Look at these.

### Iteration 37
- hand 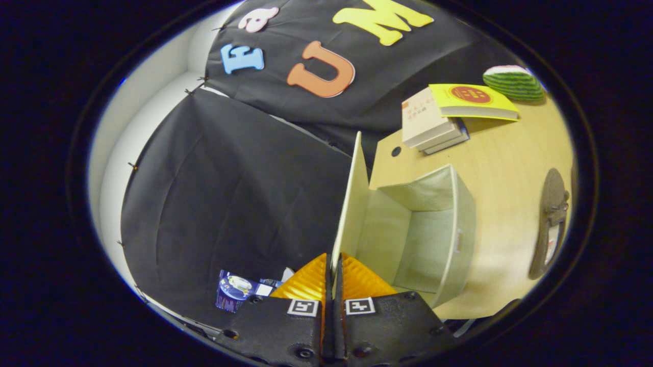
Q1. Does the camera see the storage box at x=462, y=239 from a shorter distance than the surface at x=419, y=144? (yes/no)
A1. Yes

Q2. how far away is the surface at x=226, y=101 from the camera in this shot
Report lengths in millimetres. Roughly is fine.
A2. 810


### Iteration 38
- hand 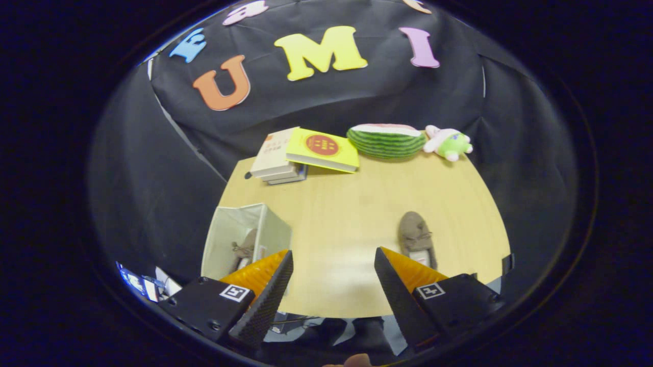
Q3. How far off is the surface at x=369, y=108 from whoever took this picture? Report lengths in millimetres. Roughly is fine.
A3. 697

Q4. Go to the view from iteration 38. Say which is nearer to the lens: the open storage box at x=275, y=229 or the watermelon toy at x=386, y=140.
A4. open storage box

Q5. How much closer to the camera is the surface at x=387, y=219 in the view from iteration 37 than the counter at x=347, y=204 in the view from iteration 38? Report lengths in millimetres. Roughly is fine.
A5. 141

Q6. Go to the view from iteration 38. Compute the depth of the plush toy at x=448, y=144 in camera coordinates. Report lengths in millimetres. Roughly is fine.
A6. 491

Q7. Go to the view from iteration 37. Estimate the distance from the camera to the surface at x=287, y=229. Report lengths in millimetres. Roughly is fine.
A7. 942

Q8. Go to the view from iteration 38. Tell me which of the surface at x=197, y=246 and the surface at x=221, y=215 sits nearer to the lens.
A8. surface at x=221, y=215

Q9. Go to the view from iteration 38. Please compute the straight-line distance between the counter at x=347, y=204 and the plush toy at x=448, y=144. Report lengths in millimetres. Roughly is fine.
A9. 460

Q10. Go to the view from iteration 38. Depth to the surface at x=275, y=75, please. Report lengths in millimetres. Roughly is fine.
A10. 548

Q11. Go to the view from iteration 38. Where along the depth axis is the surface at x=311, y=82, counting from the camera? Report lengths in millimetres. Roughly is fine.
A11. 592

